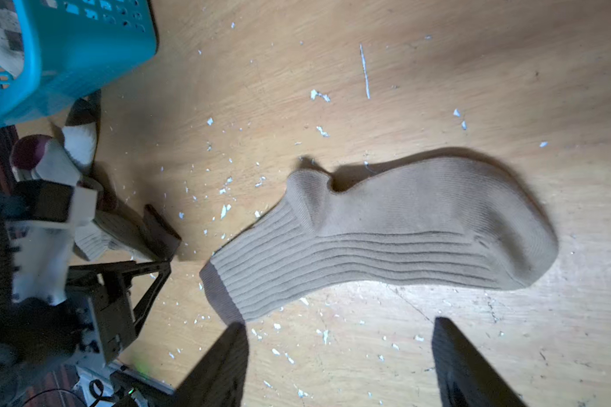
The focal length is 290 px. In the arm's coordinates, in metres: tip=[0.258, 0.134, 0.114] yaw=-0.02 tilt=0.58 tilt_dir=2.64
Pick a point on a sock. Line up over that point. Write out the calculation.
Sock: pixel (439, 221)
Going straight down, the gripper lands at: (418, 224)
Error right in the picture ≈ 0.012 m
Error up in the picture ≈ 0.005 m
Picture right, in the arm's axes = (cos(yaw), sin(yaw)) = (cos(-0.02), sin(-0.02)) = (1.000, -0.020)
Picture up, in the arm's axes = (-sin(yaw), cos(yaw)) = (0.020, 1.000)
Move = error right × picture right + error up × picture up = 0.012 × (1.000, -0.020) + 0.005 × (0.020, 1.000) = (0.012, 0.005) m
New position = tip + move = (0.258, 0.134) + (0.012, 0.005) = (0.270, 0.139) m
Distance to move = √(0.012² + 0.005²) = 0.013 m
Already lined up (within 0.02 m)? 0.013 < 0.02, so yes
